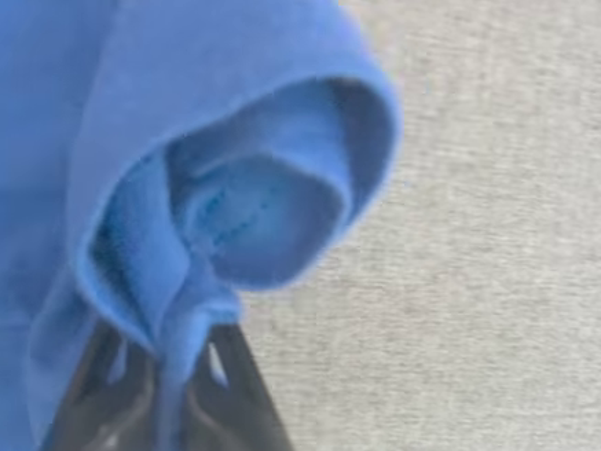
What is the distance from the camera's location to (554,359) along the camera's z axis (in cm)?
24.6

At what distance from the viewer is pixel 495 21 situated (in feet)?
0.688

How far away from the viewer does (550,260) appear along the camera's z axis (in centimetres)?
24.0

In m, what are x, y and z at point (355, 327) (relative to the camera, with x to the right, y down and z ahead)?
(0.016, 0.031, 0.213)

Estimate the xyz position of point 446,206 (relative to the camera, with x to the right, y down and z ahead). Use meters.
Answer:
(0.042, -0.006, 0.219)

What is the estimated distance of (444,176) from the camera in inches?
8.47

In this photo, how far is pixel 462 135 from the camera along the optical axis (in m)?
0.213

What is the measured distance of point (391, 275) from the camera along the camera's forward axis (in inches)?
8.51

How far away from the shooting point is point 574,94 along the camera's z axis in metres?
0.228

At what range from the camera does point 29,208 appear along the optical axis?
0.475ft

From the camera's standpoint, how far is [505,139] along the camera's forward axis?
0.221 metres

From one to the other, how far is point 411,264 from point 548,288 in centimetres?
5.1

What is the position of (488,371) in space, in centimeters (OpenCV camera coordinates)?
(5.9, 4.7, 23.8)
